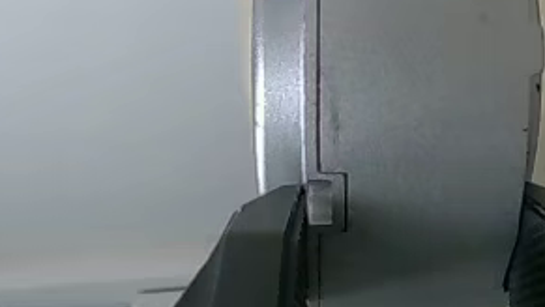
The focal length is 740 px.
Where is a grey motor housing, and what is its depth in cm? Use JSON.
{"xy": [401, 42], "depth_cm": 8.6}
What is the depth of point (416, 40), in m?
0.086
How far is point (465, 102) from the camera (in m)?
0.085
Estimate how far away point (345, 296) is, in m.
0.095
